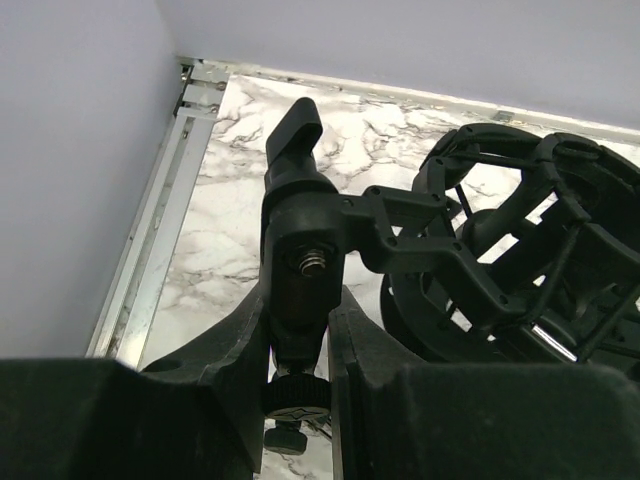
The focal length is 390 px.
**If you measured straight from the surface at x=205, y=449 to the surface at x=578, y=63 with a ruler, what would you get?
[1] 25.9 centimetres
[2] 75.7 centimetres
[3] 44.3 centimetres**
3

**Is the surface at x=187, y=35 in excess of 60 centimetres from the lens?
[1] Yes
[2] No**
2

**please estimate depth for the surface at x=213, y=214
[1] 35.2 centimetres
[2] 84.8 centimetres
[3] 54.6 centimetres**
1

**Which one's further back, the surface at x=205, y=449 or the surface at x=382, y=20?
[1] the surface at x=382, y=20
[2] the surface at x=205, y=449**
1

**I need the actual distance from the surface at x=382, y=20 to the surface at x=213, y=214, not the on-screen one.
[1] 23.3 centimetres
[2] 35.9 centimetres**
1

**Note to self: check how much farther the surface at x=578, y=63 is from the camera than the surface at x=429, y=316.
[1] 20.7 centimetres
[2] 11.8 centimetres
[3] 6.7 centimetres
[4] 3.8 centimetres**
1

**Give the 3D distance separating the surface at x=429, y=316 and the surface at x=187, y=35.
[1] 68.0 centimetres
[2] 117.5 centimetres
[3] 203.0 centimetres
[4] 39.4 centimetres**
4

